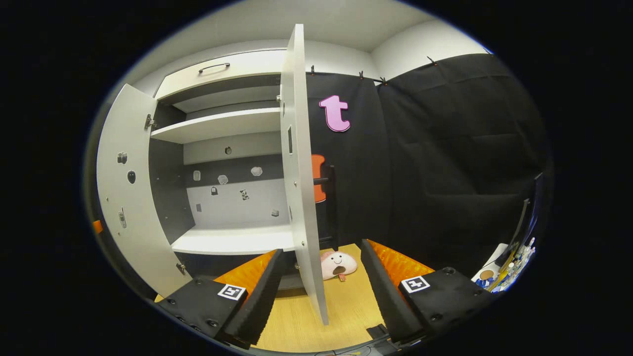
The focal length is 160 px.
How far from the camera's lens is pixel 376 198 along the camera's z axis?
3.555 ft

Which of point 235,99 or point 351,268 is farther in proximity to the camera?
point 351,268

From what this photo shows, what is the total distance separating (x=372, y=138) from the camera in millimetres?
1047

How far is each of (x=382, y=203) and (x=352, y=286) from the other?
0.707 m

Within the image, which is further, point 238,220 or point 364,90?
point 364,90

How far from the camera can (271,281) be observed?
9.0cm

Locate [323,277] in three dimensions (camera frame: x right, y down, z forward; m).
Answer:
(0.028, 0.528, 0.649)

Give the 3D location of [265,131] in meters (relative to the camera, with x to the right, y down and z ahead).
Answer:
(-0.227, -0.249, 0.641)

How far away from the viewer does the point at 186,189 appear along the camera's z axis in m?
0.564

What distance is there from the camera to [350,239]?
1.068m

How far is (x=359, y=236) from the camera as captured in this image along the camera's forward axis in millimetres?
1080

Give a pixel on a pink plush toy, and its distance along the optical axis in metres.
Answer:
(338, 263), 0.667 metres

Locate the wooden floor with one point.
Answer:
(296,316)

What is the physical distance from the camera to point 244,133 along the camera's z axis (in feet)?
1.962

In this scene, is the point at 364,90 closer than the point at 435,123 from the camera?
No

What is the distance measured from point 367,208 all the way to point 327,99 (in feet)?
2.958

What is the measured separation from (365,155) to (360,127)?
221 mm

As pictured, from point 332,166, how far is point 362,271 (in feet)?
2.575

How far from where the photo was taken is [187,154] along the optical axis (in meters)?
0.556
